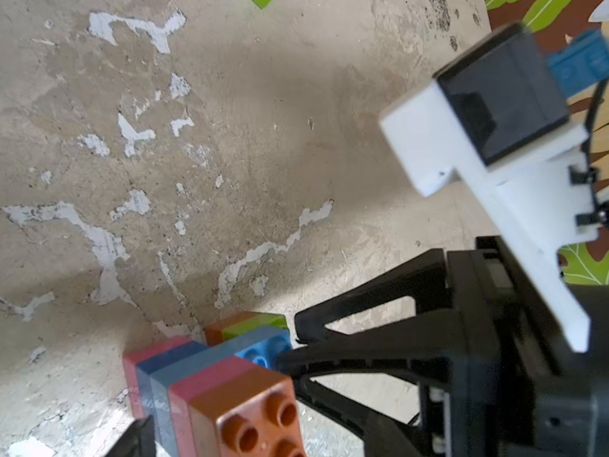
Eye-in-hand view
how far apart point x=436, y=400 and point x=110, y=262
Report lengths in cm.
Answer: 15.9 centimeters.
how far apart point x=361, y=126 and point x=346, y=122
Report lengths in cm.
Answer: 2.1 centimeters.
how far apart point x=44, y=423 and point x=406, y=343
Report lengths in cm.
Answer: 15.9 centimeters.
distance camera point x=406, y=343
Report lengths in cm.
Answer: 13.6 centimeters.
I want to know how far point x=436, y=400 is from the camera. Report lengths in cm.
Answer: 14.2 centimeters.
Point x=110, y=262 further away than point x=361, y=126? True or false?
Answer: False.
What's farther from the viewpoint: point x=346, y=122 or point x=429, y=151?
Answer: Point x=346, y=122.
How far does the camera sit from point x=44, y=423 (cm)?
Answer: 15.6 centimeters.
